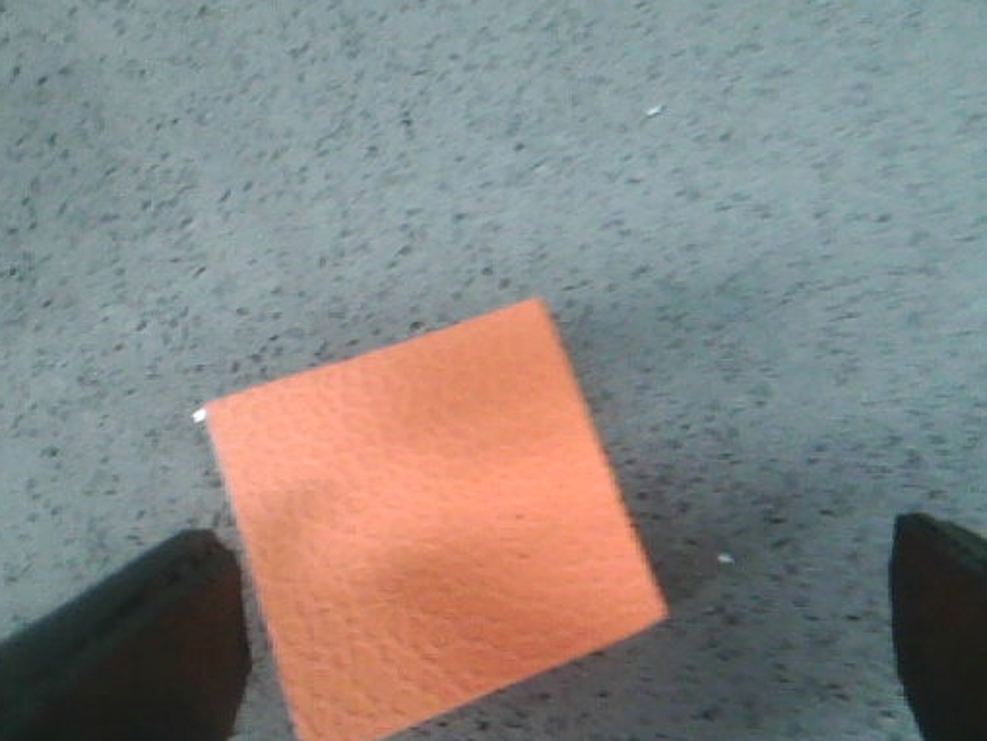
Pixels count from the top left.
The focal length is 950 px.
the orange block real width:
5.8 centimetres
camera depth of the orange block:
15.2 centimetres
